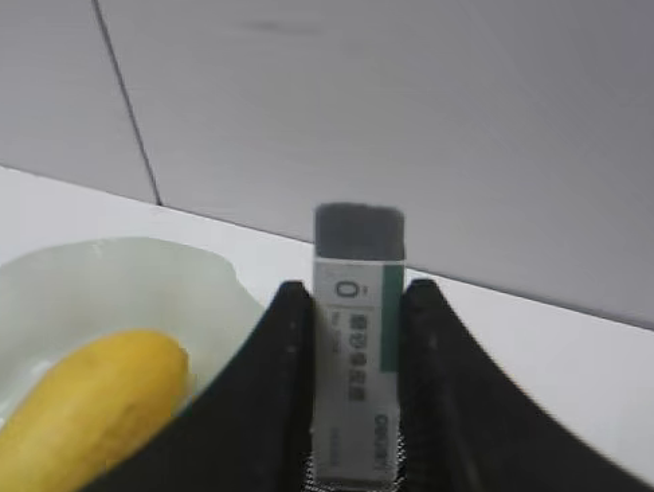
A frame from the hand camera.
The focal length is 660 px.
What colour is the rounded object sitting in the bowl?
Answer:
The rounded object in the bowl is yellow.
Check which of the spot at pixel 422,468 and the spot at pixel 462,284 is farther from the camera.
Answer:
The spot at pixel 462,284.
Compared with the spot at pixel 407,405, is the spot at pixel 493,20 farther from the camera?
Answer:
Yes.
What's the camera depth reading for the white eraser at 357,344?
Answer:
11.3 centimeters.
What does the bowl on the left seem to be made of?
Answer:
It seems to be made of thin, slightly see-through plastic.
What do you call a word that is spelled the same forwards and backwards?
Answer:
It is called a palindrome.
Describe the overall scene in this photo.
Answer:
A black gripper holds a small block, which looks like an eraser in a printed sleeve, over a white surface. To the left is a pale bowl with a smooth yellow object in it. A plain grey panel or wall fills the background.
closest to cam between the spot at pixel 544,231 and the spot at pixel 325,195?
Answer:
The spot at pixel 544,231.
